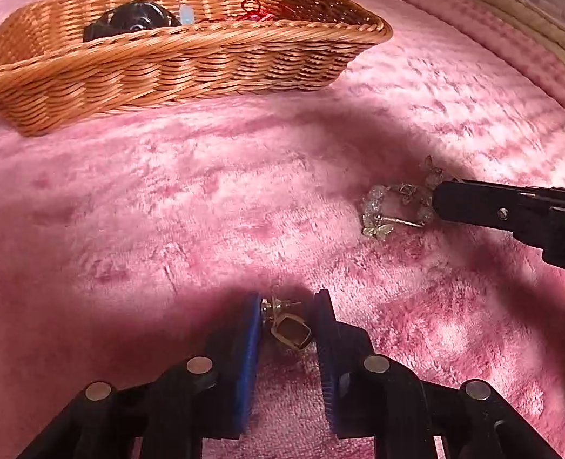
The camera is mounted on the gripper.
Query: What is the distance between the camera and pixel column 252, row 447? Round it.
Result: 3 inches
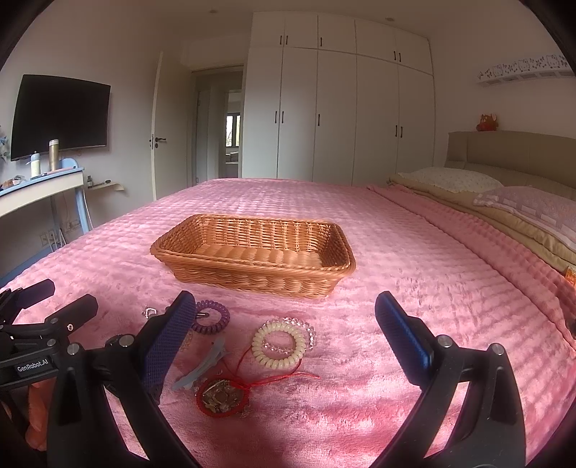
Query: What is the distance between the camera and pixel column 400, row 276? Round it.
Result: 14 inches
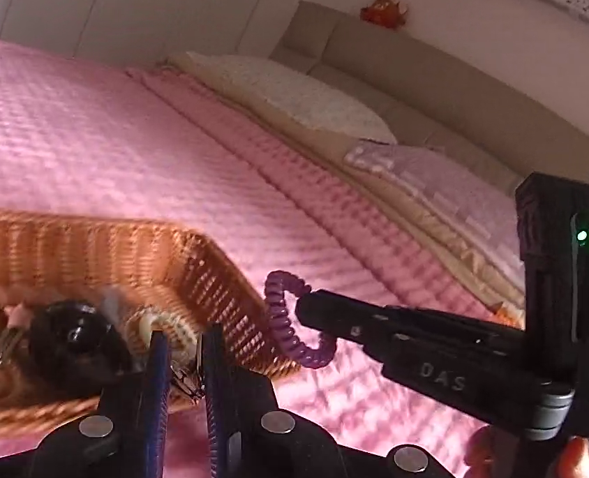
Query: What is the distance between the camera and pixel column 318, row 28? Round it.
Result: 73 inches
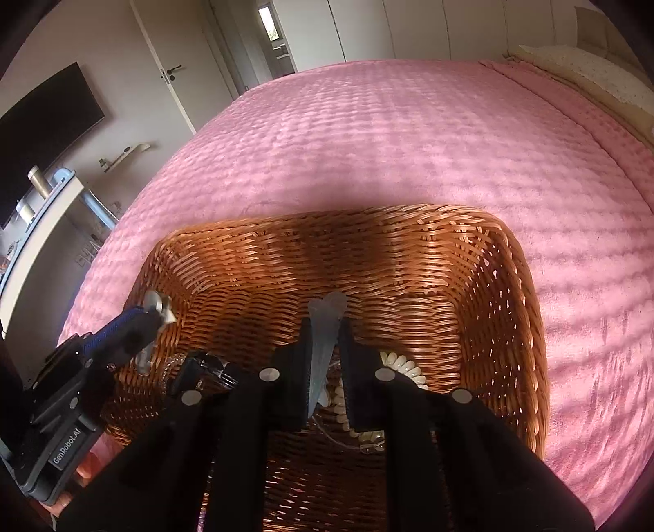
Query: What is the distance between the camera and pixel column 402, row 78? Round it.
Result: 21 inches
